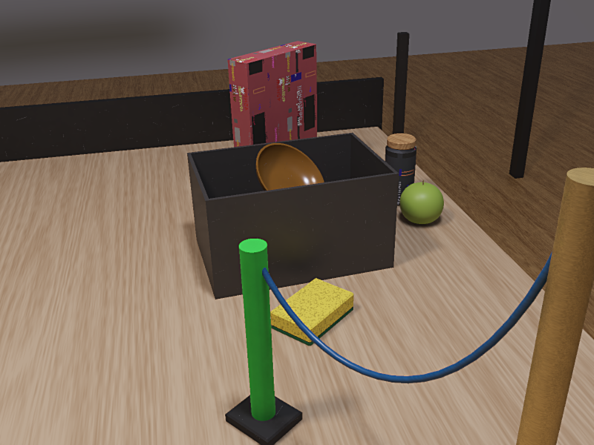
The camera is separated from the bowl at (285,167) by 1.057 meters.
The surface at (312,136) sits 1.320 meters from the camera.
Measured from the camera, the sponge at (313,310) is 0.902 meters away.
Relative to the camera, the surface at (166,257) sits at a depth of 1.103 meters.
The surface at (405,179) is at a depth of 1.231 meters.
